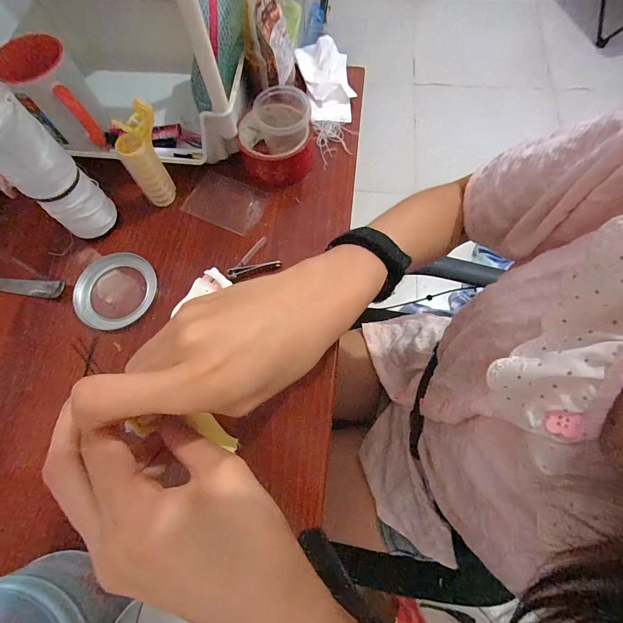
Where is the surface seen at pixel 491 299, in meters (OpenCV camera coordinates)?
(0.140, -0.010, 0.268)

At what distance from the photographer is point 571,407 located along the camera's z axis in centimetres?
17.6

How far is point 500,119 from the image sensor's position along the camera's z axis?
158.6 cm

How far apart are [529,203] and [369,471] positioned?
427 millimetres

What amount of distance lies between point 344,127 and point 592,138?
298 millimetres

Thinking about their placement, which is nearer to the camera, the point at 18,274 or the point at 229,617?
the point at 229,617

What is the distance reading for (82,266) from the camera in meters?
0.388

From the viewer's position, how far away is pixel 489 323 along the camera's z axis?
10.20 inches

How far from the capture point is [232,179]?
423 millimetres

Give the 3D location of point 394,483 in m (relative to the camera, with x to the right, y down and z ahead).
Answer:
(0.116, 0.241, 0.482)

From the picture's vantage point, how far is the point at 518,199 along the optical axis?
0.865ft

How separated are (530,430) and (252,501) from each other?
152 millimetres

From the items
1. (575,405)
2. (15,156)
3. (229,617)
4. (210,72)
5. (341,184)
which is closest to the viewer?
(229,617)

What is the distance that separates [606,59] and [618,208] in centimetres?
211.7

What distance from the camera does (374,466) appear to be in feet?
1.691

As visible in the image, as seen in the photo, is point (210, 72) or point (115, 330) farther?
point (115, 330)

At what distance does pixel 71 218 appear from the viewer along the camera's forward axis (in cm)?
35.4

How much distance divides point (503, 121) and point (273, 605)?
1994 mm

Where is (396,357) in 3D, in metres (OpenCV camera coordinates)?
(0.131, 0.072, 0.532)

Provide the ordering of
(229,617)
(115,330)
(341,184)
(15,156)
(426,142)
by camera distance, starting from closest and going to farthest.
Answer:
(229,617), (15,156), (115,330), (341,184), (426,142)

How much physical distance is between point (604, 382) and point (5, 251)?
564 mm

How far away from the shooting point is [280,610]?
0.498 ft

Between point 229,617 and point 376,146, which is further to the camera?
point 376,146
